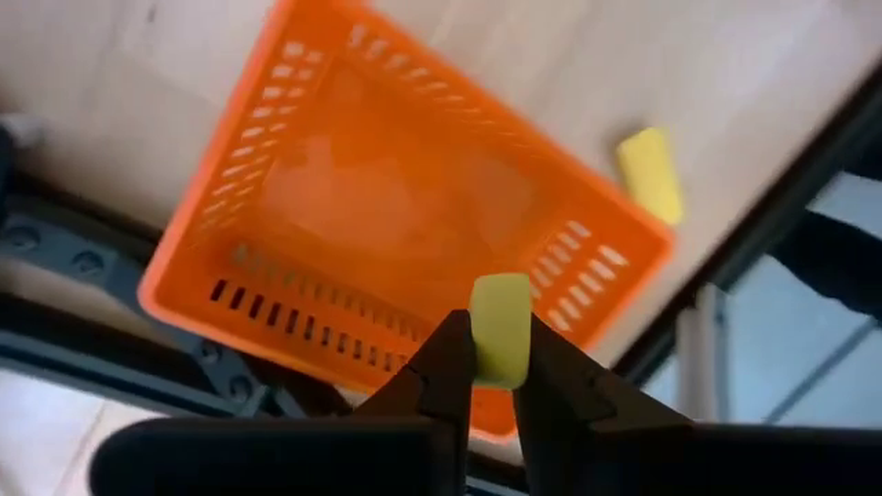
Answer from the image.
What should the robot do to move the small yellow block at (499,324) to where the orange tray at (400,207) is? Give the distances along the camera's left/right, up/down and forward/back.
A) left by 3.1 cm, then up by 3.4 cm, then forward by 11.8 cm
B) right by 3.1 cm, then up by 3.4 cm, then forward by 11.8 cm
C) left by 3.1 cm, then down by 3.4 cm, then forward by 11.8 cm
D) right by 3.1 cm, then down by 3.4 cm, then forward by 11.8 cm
A
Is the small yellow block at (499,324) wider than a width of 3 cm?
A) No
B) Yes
A
